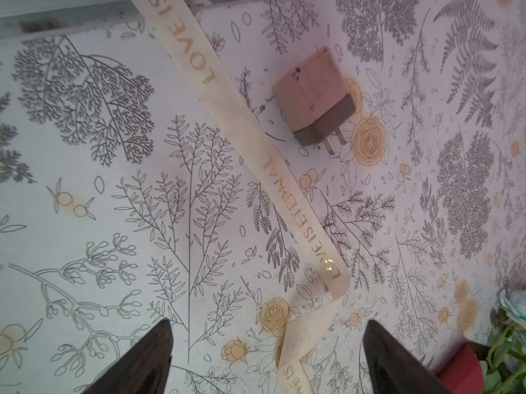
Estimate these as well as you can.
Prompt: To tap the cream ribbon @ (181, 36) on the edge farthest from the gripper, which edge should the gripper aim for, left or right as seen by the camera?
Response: left

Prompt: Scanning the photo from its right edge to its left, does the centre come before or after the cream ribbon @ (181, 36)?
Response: before

